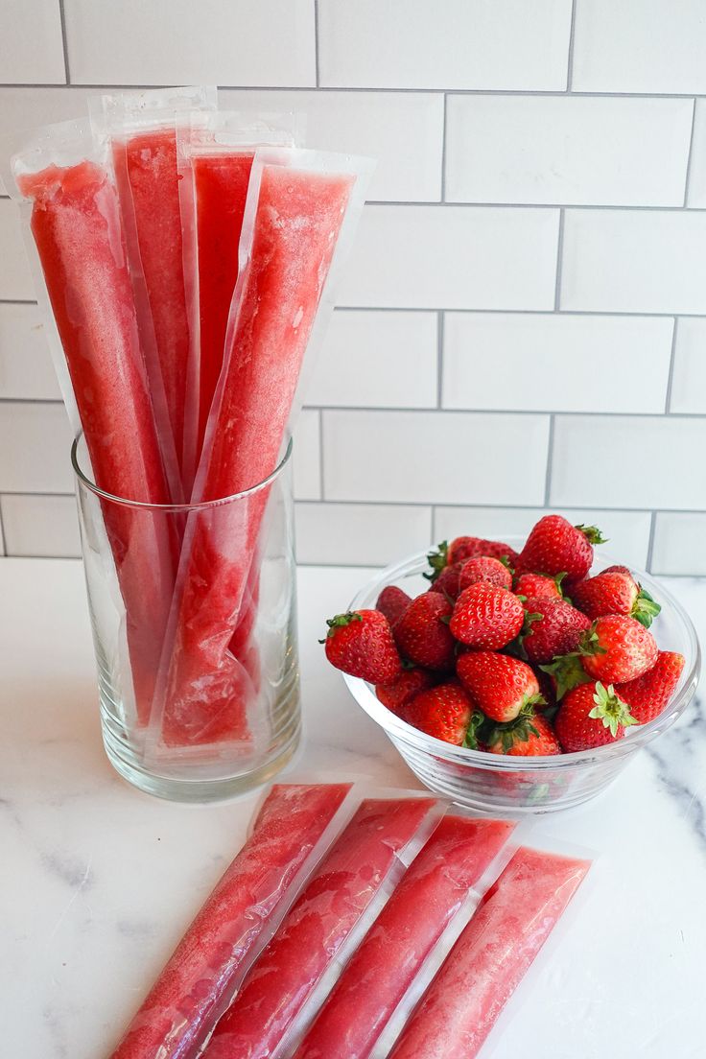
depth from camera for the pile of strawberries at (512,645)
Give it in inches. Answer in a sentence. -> Relative to the camera, the pile of strawberries at (512,645) sits at a depth of 32.3 in.
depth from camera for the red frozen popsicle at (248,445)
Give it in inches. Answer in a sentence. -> Relative to the camera, the red frozen popsicle at (248,445) sits at a depth of 30.3 in.
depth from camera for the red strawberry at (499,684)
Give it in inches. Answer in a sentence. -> Relative to the camera, the red strawberry at (499,684) sits at a depth of 31.2 in.
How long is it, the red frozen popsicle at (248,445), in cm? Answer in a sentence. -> The longest measurement of the red frozen popsicle at (248,445) is around 25.9 cm.
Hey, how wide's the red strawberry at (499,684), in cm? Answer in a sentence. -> The red strawberry at (499,684) is approximately 2.8 cm in width.
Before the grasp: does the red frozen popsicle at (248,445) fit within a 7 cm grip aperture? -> yes
